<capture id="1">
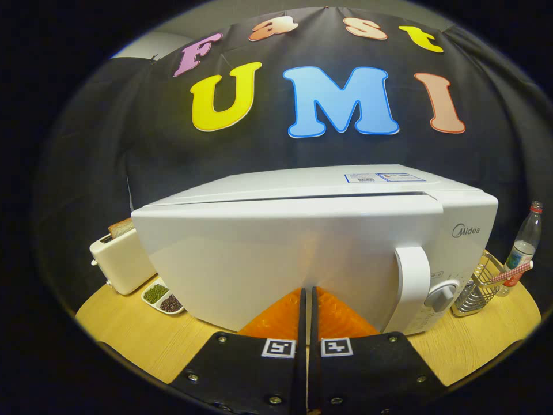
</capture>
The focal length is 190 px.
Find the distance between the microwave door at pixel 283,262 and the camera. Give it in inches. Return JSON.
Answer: {"value_in": 5.0}
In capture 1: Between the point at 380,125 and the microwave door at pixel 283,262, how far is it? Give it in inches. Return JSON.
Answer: {"value_in": 21.1}
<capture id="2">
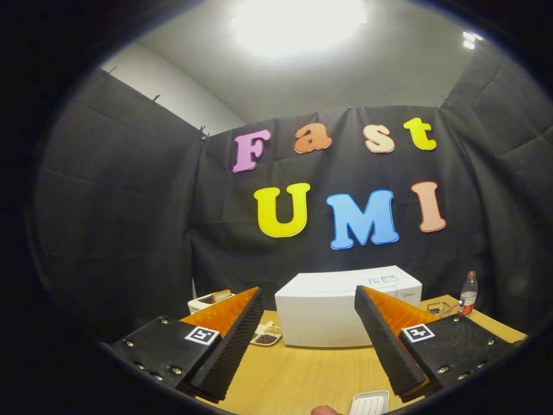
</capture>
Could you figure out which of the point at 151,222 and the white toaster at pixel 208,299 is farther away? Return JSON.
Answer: {"value": "point at 151,222"}
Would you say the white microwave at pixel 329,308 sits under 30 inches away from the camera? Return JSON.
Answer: {"value": true}
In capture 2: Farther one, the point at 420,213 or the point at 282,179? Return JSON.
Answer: {"value": "point at 282,179"}
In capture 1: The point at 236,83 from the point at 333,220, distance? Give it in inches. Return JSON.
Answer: {"value_in": 27.3}
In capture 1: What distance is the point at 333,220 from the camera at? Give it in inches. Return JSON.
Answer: {"value_in": 4.1}
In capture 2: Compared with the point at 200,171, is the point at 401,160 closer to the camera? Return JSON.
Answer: {"value": true}
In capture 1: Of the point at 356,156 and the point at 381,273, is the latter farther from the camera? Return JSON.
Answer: {"value": false}
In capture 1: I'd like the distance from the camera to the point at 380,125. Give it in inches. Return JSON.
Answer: {"value_in": 17.4}
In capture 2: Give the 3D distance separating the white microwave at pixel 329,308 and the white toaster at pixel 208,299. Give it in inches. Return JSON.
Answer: {"value_in": 16.9}
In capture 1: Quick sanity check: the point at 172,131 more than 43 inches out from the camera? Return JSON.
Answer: {"value": false}
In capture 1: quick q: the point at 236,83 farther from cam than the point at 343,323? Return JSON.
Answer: {"value": true}
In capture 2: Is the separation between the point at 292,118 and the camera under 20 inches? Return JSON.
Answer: {"value": false}
